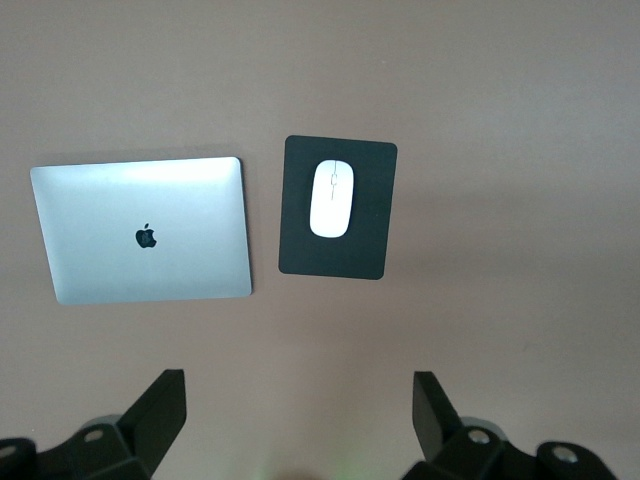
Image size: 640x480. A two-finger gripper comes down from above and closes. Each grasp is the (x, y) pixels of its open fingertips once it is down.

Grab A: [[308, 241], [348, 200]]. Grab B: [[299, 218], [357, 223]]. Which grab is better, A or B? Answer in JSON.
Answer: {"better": "B", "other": "finger_hits_object"}

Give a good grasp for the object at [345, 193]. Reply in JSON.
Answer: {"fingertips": [[305, 196], [357, 202]]}

